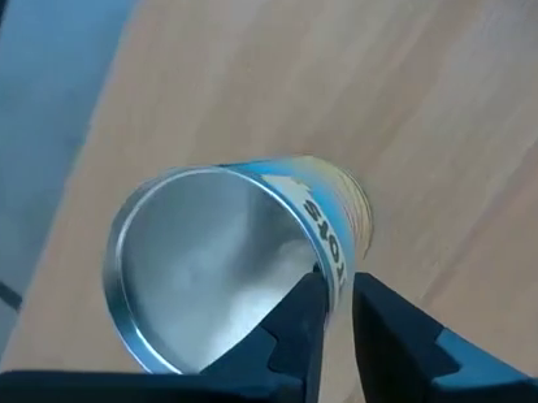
**Question:** What direction, left or right, puts the gripper in line with the yellow can at pixel <228, 272>?
**Answer:** left

**Question:** In gripper-forward terms, how far away is the yellow can at pixel <228, 272> from the tips? (in centimeters) Just the number.
**Answer:** 2.0

